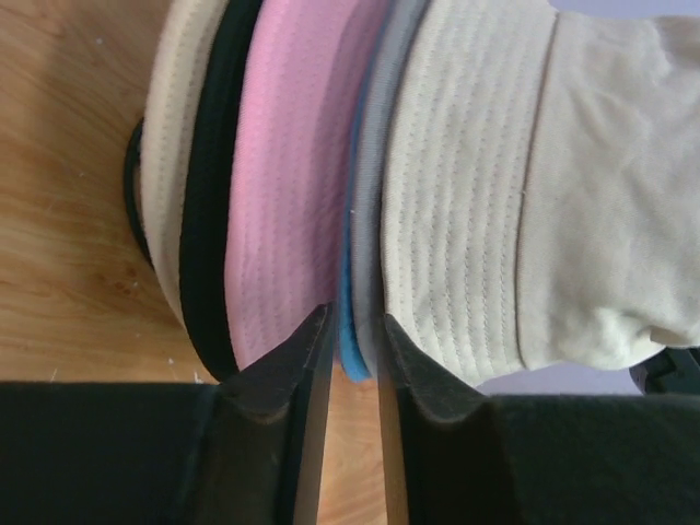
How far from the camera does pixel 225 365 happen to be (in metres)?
0.178

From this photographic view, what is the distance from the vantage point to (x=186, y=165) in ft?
0.470

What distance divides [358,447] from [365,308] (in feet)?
1.245

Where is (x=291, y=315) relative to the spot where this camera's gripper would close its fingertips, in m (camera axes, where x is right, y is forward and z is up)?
(-0.024, 0.011, 0.000)

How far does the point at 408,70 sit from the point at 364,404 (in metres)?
0.438

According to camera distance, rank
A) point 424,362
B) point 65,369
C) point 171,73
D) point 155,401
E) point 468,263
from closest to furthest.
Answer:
point 155,401 < point 424,362 < point 171,73 < point 468,263 < point 65,369

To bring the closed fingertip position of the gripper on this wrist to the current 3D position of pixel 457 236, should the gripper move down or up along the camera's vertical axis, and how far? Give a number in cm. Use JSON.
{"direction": "up", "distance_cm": 2.9}

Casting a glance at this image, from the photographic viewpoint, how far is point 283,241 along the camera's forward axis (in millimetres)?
151

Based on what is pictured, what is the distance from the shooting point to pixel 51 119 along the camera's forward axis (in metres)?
0.204

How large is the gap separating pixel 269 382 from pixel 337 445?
0.389 meters

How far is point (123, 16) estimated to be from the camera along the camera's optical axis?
248 mm

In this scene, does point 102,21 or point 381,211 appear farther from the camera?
point 102,21

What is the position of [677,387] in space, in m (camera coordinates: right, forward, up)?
(0.255, 0.335, -0.096)

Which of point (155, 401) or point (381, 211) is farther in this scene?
point (381, 211)

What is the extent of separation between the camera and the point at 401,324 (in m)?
0.158

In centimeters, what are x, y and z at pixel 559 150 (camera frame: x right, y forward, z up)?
(7.1, 14.9, 4.1)

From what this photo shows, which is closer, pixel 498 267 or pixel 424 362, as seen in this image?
pixel 424 362

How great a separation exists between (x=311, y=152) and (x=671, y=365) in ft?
1.159

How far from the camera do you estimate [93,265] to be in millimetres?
216

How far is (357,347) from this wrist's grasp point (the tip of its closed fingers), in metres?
0.026

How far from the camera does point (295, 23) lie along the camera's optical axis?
0.142m

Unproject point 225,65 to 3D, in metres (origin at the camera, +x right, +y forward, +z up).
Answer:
(-0.042, 0.137, 0.065)

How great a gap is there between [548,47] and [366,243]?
0.103m

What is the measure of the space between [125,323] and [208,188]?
0.127 meters

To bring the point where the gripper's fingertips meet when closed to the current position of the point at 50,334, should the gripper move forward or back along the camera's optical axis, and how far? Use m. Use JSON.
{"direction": "forward", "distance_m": 0.044}

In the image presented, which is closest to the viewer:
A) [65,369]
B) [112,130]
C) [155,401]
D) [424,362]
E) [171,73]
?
[155,401]

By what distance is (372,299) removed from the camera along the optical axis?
0.155m
